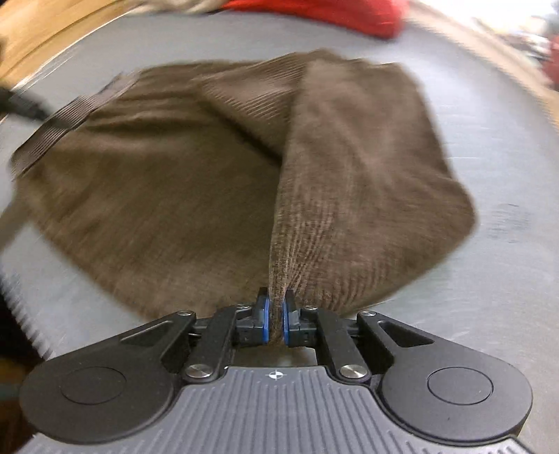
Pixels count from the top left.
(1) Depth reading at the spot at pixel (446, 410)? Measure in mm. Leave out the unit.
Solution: 40
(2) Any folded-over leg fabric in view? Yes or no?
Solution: Yes.
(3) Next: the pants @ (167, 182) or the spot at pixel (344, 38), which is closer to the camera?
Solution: pants @ (167, 182)
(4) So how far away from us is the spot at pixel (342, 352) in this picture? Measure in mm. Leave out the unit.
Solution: 67
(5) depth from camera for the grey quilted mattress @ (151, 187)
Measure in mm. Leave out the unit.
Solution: Not visible.
